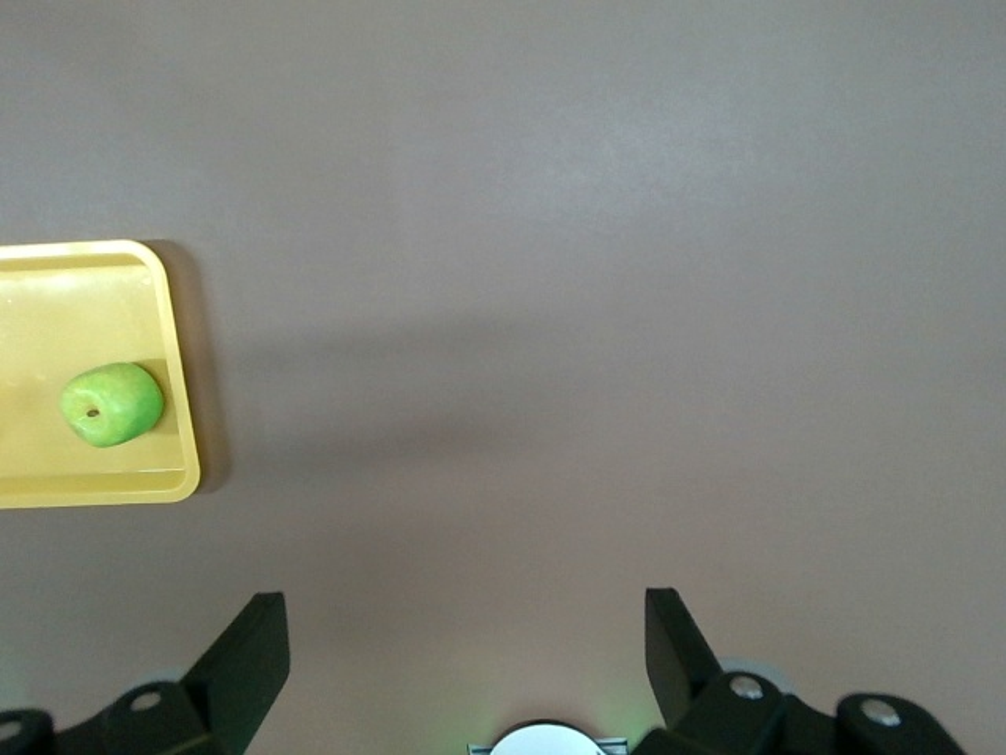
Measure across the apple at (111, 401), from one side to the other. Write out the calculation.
Physical size ~ 7.2 cm
Edge pixels: (95, 368), (130, 439)
Size in pixels = sqrt((130 - 95)**2 + (439 - 368)**2) = 79 px
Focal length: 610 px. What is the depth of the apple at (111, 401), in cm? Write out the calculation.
Distance = focal length * physical size / size in pixels = 610 * 7.2 / 79 = 55.6 cm
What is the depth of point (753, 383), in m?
0.595
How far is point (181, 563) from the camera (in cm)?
66.7
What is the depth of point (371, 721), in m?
0.706
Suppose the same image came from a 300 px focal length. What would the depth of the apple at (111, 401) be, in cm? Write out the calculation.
Distance = focal length * physical size / size in pixels = 300 * 7.2 / 79 = 27.3 cm
